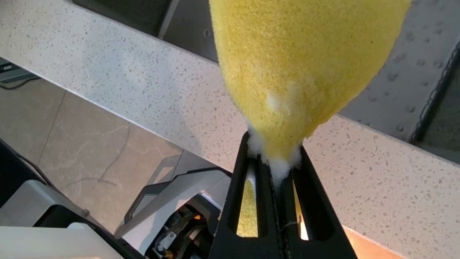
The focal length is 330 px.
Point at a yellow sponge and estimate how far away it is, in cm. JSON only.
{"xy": [307, 19], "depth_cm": 8.6}
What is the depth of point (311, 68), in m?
0.088
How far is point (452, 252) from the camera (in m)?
0.305
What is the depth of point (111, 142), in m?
1.480
